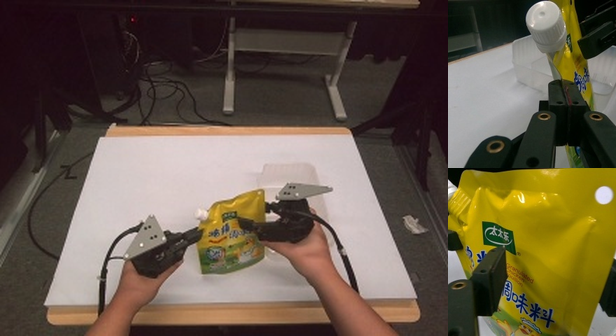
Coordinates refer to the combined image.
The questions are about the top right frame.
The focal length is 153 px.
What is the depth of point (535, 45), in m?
0.392
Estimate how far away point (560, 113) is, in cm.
8.0
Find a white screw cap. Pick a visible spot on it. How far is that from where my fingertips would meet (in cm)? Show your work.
Where the fingertips would meet: at (559, 94), depth ≈ 11.4 cm
White screw cap: at (546, 24), depth ≈ 9.3 cm
Ahead = object depth - fingertip depth = 9.3 - 11.4 = -2.1 cm
Right of the fingertips ≈ -0.9 cm
Down from the fingertips ≈ -4.4 cm
Total distance = √(ahead² + right² + down²) = √((-2.1)² + (-0.9)² + (-4.4)²) = 5.0 cm
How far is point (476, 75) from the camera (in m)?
0.383
